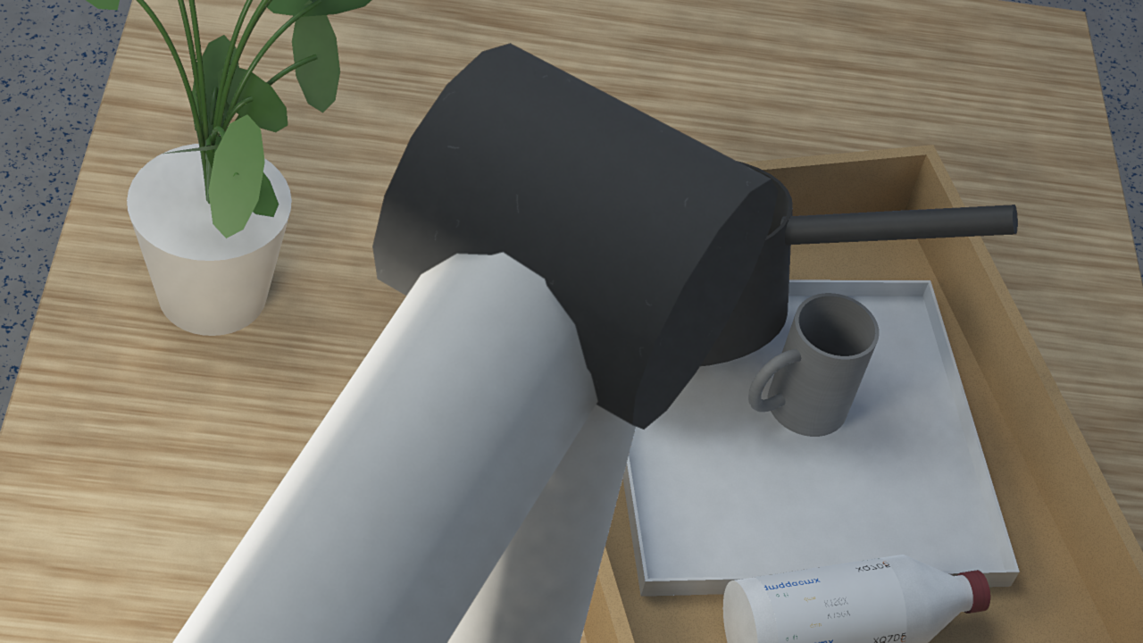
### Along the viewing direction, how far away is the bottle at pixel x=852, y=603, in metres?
1.27m

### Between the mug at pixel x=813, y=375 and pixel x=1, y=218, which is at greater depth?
Pixel x=1, y=218

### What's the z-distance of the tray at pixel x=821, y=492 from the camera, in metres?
1.41m

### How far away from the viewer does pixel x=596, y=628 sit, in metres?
1.28m

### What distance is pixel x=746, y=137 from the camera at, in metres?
1.66m

